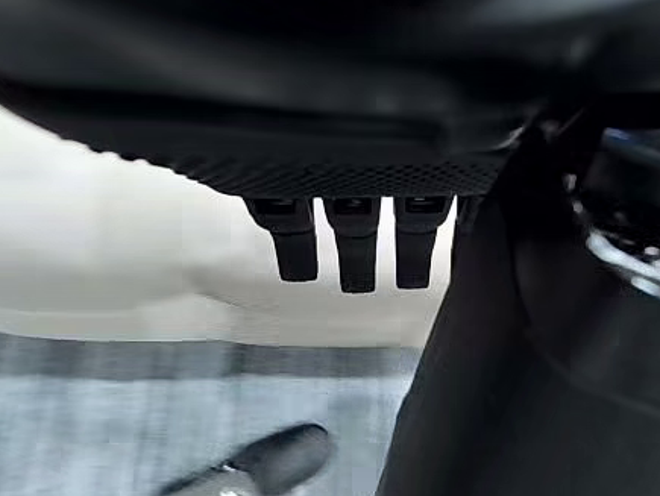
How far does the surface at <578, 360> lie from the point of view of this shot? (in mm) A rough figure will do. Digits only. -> 52
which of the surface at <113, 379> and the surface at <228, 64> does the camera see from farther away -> surface at <113, 379>
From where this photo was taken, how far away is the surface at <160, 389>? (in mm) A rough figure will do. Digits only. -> 638
